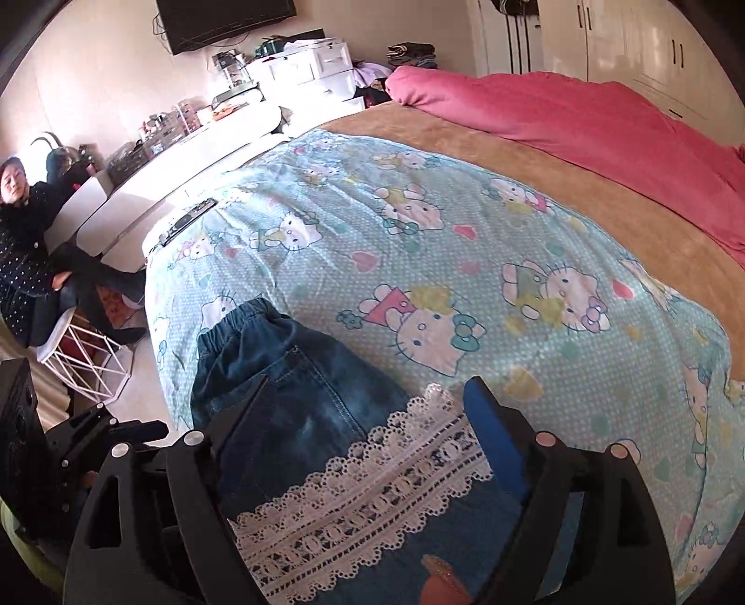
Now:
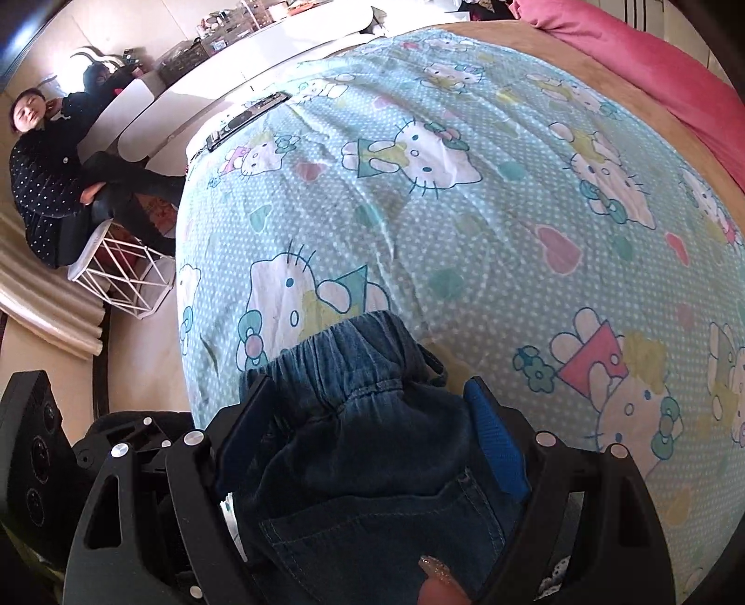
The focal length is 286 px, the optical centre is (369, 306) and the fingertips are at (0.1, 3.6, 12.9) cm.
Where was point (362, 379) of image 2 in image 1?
[249, 315]
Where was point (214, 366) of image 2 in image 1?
[182, 366]
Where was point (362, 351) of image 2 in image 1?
[249, 308]
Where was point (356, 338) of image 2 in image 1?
[247, 305]
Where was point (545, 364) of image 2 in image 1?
[356, 316]
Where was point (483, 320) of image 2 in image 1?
[319, 303]
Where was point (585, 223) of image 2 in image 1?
[384, 242]
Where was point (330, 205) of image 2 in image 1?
[243, 269]
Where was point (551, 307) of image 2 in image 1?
[358, 289]
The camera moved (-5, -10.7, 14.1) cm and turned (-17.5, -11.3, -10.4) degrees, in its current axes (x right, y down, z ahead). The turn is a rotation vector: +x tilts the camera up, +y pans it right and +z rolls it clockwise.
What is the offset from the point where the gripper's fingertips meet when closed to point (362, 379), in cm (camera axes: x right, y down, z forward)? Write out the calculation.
In image 1: (249, 315)
Lens distortion: small
Without the rotation = (249, 315) rotated by (17.5, 11.3, 10.4) degrees = (315, 211)
Parallax in y = 211 − 379 = -168 px
Pixels from centre = 211 − 306 = -95 px
Depth = (focal length × move down − pixels from centre × move ahead) / parallax = (286 × (-10.7) − (-95) × 14.1) / (-168) = (-3060.2 − (-1339.5)) / (-168) = -1720.7 / (-168) = 10.2 cm
Right of the camera = (x − centre x) × depth / focal length = (362 − 369) × 10.2 / 286 = -0.2 cm
Down from the camera = (y − centre y) × depth / focal length = (379 − 306) × 10.2 / 286 = 2.6 cm
From the fingertips = (right, down, depth) − fingertips = (-0.2, 2.6, 10.2) − (0.1, 3.6, 12.9) = (-0.3, -1.0, -2.7) cm
Between the fingers? maybe
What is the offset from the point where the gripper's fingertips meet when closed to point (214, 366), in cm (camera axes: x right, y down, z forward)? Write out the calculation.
In image 1: (182, 366)
Lens distortion: large, but it mostly cancels out here
Without the rotation = (182, 366) rotated by (17.5, 11.3, 10.4) degrees = (255, 250)
Parallax in y = 250 − 366 = -116 px
Pixels from centre = 250 − 306 = -56 px
Depth = (focal length × move down − pixels from centre × move ahead) / parallax = (286 × (-10.7) − (-56) × 14.1) / (-116) = (-3060.2 − (-789.6)) / (-116) = -2270.6 / (-116) = 19.6 cm
Right of the camera ≈ -12.1 cm
Down from the camera ≈ 4.7 cm
From the fingertips = (right, down, depth) − fingertips = (-12.1, 4.7, 19.6) − (0.1, 3.6, 12.9) = (-12.2, 1.1, 6.7) cm
Between the fingers? no
